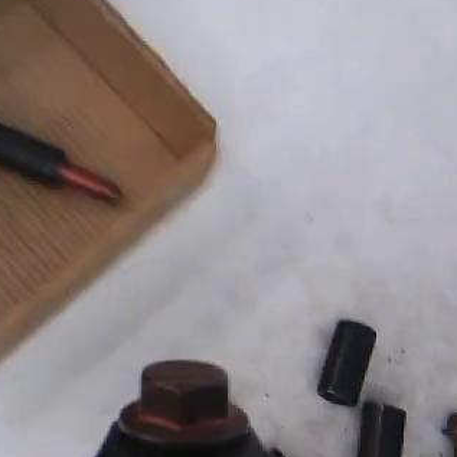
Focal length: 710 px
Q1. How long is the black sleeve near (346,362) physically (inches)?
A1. 1.4 inches

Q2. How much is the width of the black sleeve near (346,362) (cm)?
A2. 1.8 centimeters

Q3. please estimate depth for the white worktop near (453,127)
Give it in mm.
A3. 351 millimeters

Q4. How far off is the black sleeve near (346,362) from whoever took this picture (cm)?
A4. 30.2 centimeters

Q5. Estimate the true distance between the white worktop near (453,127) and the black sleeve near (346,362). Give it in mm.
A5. 135 millimeters

